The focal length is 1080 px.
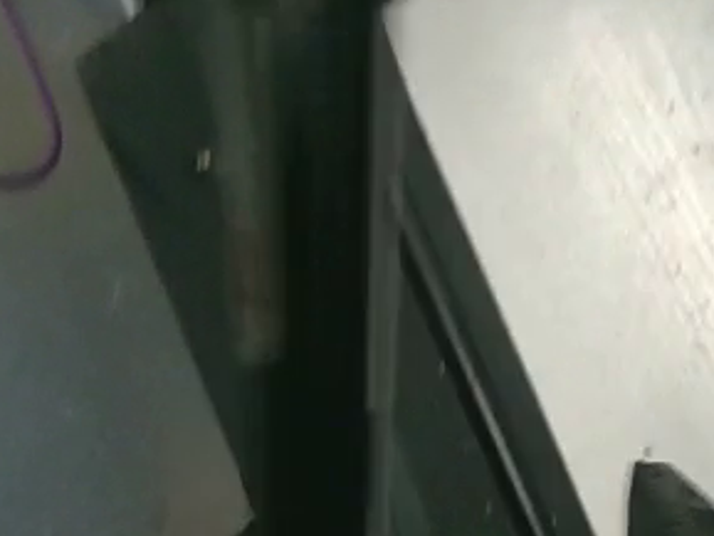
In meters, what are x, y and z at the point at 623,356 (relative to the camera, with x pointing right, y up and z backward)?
(0.111, -0.037, -0.434)

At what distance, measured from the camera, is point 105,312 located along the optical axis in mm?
594

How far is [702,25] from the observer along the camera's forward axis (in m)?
0.412

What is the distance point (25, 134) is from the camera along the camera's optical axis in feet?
2.035

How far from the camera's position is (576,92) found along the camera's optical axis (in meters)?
0.442

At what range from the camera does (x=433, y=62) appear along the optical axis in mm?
480

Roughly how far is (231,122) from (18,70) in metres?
0.149

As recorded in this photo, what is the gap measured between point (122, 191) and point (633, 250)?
279mm

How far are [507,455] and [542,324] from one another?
2.40 inches

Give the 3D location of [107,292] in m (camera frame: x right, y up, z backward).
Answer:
(-0.129, -0.014, -0.591)

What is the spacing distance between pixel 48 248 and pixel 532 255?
0.288 meters

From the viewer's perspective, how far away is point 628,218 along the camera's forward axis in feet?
1.416

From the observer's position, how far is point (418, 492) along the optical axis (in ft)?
1.610

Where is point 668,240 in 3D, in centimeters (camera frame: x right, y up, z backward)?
(12.6, 1.1, -42.2)

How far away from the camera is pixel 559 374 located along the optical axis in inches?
17.76

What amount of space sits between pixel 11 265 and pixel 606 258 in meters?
0.352

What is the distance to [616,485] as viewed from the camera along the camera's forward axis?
0.438 metres
